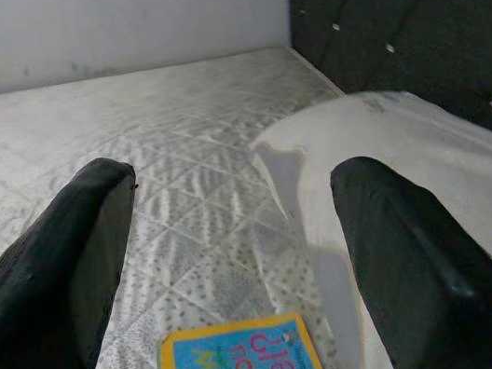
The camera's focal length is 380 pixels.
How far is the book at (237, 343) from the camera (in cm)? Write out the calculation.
Actual span ≈ 19.2 cm
Edges: (161, 343), (312, 343)
Span in pixels = 312 - 161 = 151 px
Depth = focal length × actual span / span in pixels = 380 × 19.2 / 151 = 48.3 cm
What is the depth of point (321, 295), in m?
0.45
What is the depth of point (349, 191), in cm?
9.4
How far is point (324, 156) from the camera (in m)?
0.56
